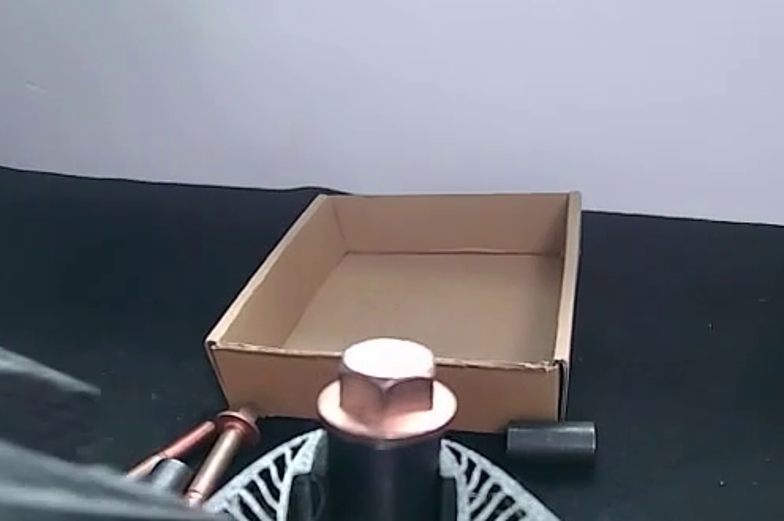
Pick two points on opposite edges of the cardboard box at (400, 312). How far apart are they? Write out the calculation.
True size ≈ 15.8 cm
Opposite edges: (226, 312), (572, 312)
Apparent size = 572 - 226 = 346 px
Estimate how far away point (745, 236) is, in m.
0.417
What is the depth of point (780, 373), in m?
0.316
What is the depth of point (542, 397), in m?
0.286
